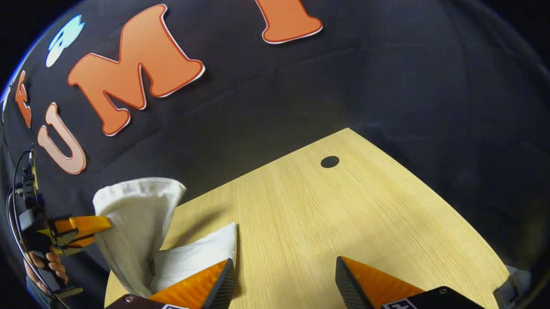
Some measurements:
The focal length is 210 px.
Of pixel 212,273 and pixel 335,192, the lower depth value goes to pixel 212,273.
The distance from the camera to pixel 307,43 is 0.451m.
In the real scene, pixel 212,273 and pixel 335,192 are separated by 0.375m, point to point.
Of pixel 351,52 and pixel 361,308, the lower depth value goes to pixel 361,308.
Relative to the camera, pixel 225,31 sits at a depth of 0.386m.
